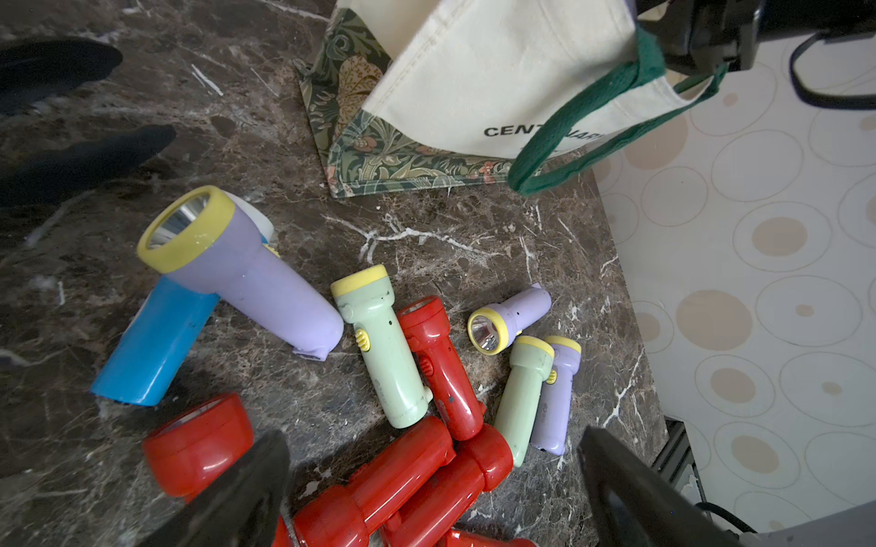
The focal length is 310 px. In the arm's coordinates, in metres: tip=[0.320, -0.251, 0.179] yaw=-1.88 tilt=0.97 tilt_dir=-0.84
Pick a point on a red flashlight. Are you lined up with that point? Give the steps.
Red flashlight: at (342, 517)
Spot straight below the gripper: (298, 410)
Gap right in the picture ~ 0.025 m
Gap up in the picture ~ -0.057 m
Picture right, in the arm's axes = (cos(yaw), sin(yaw)) = (cos(-1.88), sin(-1.88)) = (-0.304, -0.953)
Picture up, in the arm's axes = (-sin(yaw), cos(yaw)) = (0.953, -0.304)
Move = gap right * picture right + gap up * picture up = 0.025 * (-0.304, -0.953) + (-0.057) * (0.953, -0.304) = (-0.062, -0.006) m
New position = tip + move = (0.320, -0.251) + (-0.062, -0.006) = (0.258, -0.257) m
Length of the move = sqrt((-0.062)**2 + (-0.006)**2) = 0.062 m
Lined up (within 0.02 m)? 0.062 >= 0.02, so no
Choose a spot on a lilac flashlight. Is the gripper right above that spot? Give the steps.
Lilac flashlight: at (555, 401)
Spot straight below the gripper: (298, 410)
Gap right in the picture ~ 0.267 m
Gap up in the picture ~ -0.002 m
Picture right, in the arm's axes = (cos(yaw), sin(yaw)) = (cos(-1.88), sin(-1.88)) = (-0.304, -0.953)
Picture up, in the arm's axes = (-sin(yaw), cos(yaw)) = (0.953, -0.304)
Move = gap right * picture right + gap up * picture up = 0.267 * (-0.304, -0.953) + (-0.002) * (0.953, -0.304) = (-0.083, -0.254) m
New position = tip + move = (0.320, -0.251) + (-0.083, -0.254) = (0.237, -0.505) m
Length of the move = sqrt((-0.083)**2 + (-0.254)**2) = 0.267 m
Lined up (within 0.02 m)? 0.267 >= 0.02, so no
